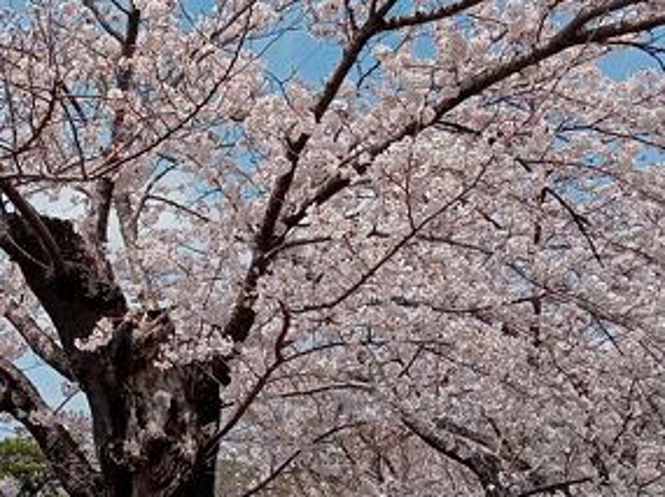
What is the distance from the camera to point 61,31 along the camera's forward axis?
16.7ft

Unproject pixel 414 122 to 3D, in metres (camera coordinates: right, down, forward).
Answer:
(0.28, -0.45, 4.13)

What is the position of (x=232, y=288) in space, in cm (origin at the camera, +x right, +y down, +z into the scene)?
(-40, 16, 454)

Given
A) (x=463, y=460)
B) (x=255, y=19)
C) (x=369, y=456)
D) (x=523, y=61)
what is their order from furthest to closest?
(x=369, y=456) > (x=463, y=460) > (x=255, y=19) > (x=523, y=61)

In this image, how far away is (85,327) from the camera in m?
4.56

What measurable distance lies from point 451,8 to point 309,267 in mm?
1129

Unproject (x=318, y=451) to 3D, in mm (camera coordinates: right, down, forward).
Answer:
(-80, 1073, 6178)

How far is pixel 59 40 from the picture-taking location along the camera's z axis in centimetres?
506

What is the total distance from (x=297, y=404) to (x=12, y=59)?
2124 mm

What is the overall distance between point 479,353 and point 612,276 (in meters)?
0.78

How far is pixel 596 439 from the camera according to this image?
5722mm

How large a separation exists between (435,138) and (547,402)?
1807 mm

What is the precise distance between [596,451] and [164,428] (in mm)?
2350

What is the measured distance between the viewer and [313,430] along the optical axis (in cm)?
554

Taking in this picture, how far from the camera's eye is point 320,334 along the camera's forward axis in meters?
4.94

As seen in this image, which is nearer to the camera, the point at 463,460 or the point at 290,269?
the point at 290,269

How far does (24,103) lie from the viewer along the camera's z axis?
5.61m

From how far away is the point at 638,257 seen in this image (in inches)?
227

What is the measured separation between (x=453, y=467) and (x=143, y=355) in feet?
12.1

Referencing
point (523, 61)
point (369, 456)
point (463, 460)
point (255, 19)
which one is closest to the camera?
point (523, 61)

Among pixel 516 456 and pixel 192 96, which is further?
pixel 516 456

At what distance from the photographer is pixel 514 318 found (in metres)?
4.97

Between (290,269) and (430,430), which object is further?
(430,430)
